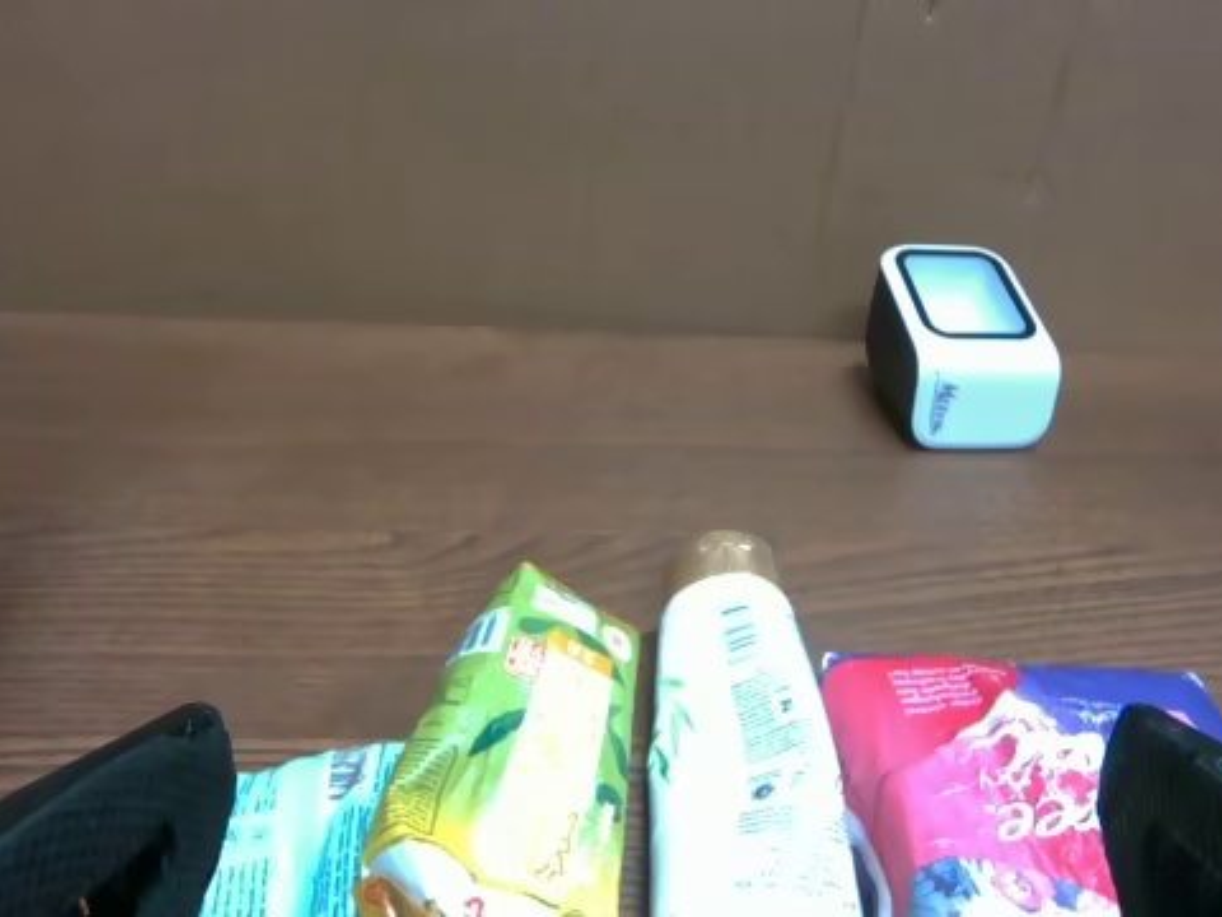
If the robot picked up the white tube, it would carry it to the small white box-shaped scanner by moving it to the right in the frame.
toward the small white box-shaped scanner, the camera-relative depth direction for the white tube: farther
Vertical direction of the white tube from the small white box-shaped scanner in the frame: down
